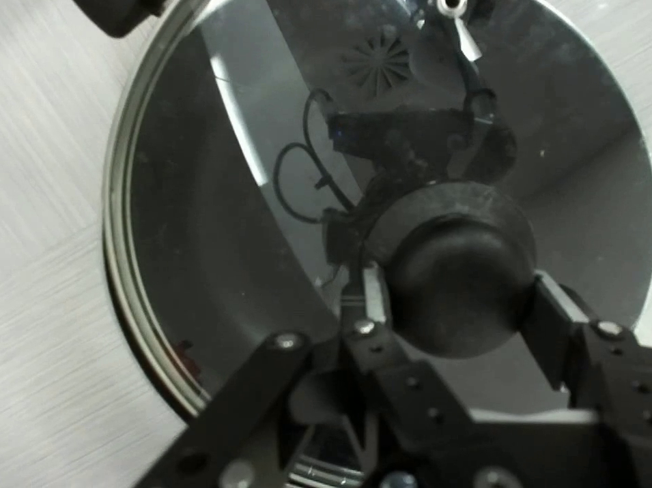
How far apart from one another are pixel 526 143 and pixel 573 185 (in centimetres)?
2.5

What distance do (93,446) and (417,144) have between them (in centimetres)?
32.2

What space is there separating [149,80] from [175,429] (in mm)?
260

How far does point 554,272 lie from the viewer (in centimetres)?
19.6

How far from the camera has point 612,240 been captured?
19.3 centimetres

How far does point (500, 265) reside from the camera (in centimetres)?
14.8

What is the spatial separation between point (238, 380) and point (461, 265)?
0.076 metres

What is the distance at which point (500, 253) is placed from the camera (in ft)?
0.485

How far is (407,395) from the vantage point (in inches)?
3.67

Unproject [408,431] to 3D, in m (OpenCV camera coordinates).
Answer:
(0.014, 0.032, 0.085)

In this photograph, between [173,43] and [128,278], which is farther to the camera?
[128,278]

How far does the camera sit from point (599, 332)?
121mm

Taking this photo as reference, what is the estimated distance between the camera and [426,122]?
18.7 cm

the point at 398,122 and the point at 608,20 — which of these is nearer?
the point at 398,122

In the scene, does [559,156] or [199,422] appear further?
[559,156]

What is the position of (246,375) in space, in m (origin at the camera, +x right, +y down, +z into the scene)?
(-0.017, 0.028, 0.107)

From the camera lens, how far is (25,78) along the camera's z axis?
312 millimetres

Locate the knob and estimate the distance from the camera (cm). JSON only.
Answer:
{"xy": [458, 292], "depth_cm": 15.0}
